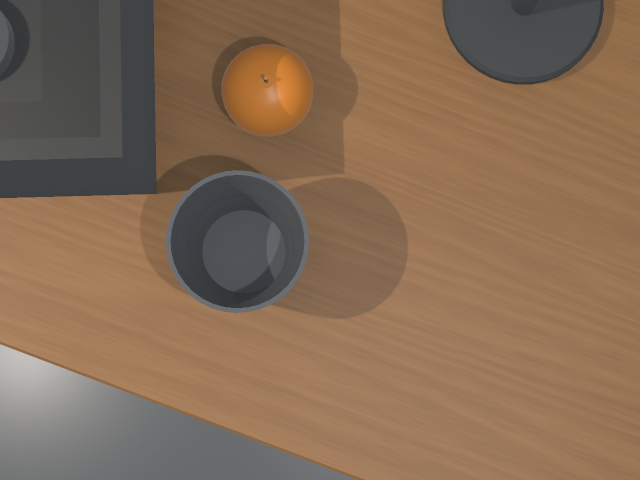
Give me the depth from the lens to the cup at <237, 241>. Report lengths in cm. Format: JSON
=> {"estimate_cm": 93.1}
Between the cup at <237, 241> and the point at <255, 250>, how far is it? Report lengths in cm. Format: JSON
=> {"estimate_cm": 1.4}
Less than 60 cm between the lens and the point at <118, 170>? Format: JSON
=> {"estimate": false}
